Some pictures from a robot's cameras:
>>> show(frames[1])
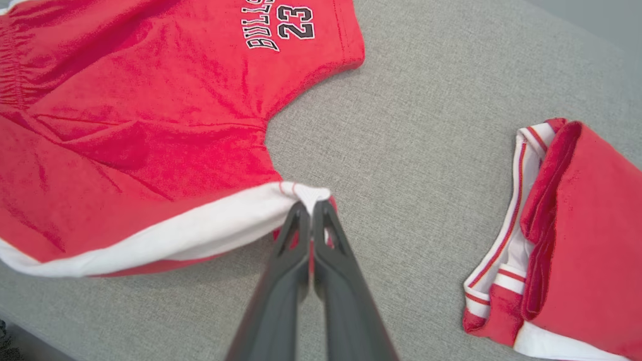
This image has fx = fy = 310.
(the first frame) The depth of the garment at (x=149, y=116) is 22.9cm.
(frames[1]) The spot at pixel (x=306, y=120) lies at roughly 25.5cm from the camera.
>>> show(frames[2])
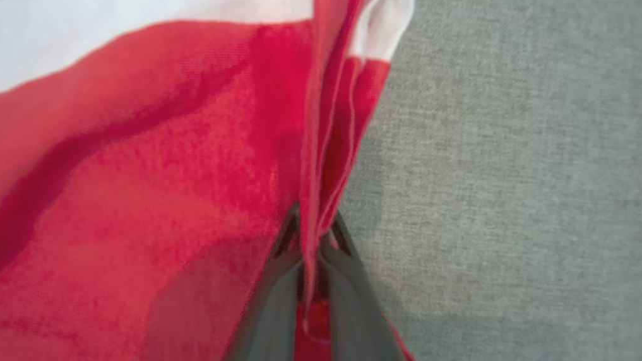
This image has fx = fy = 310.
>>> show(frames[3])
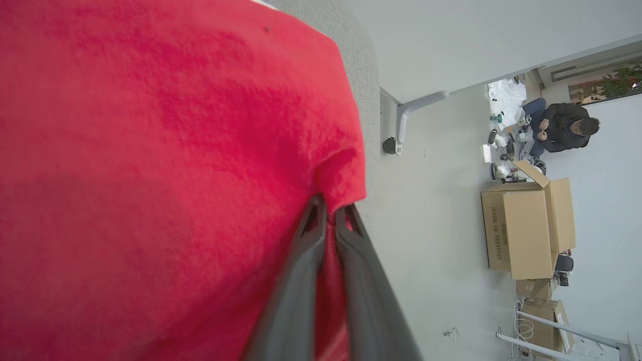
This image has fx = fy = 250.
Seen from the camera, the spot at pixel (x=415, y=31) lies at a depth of 58.4cm.
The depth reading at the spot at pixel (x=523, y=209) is 162.8cm.
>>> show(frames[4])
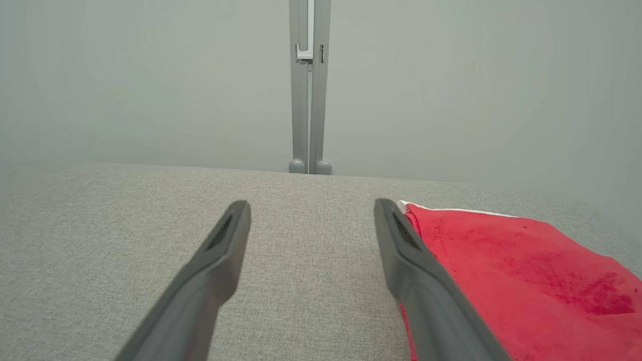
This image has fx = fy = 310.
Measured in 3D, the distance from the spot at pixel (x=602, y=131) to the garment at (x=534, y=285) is 67.3cm.
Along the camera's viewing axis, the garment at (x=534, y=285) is 22.6cm out.
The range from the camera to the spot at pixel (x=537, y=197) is 45.5cm.
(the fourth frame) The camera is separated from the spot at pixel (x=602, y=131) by 69.0cm.
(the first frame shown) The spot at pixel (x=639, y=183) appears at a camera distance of 24.3cm.
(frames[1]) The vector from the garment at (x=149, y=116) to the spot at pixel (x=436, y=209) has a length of 23.4cm.
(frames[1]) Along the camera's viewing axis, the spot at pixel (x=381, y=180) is 25.1cm out.
